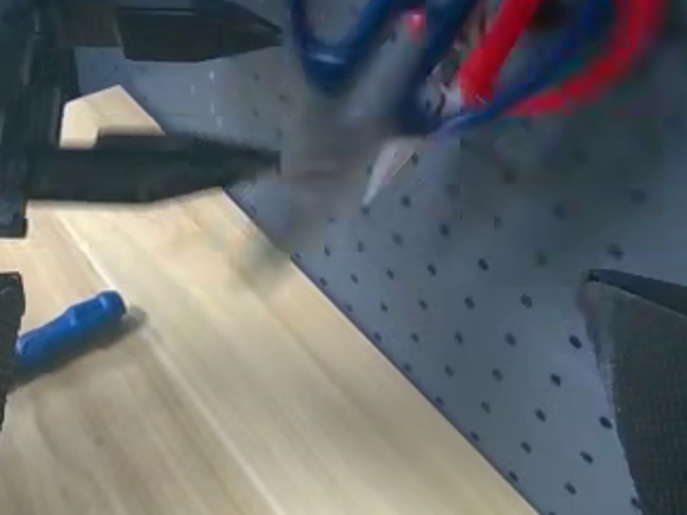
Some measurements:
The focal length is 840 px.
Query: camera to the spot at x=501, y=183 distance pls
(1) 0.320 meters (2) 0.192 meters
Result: 1
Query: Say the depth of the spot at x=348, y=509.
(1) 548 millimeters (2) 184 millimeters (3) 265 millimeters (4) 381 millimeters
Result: 4
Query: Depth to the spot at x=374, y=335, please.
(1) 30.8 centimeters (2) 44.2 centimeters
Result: 2
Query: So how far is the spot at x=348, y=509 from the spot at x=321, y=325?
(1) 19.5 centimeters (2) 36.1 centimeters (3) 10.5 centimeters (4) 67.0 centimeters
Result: 3
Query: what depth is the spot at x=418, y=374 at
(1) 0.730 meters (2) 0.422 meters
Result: 2
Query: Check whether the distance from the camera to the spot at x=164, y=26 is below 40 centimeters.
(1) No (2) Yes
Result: 2
